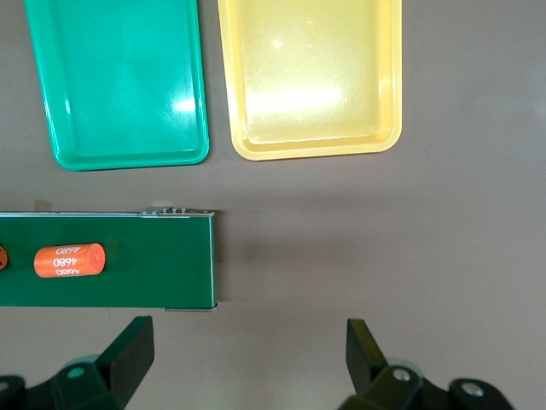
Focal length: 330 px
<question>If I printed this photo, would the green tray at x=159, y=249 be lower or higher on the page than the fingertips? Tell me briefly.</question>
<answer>In the photo, the green tray at x=159, y=249 appears higher than the fingertips.</answer>
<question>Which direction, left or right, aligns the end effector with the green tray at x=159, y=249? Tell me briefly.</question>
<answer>Left, judging by the image.</answer>
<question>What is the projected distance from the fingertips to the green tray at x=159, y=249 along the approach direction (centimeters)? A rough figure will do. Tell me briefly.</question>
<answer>Approx. 34 cm.</answer>
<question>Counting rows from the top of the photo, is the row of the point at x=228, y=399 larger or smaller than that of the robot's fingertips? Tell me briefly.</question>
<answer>The row number is larger for the point at x=228, y=399.</answer>
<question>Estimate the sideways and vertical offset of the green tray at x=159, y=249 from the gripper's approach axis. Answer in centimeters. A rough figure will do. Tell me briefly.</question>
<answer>It's 16 cm left and 5 cm down.</answer>
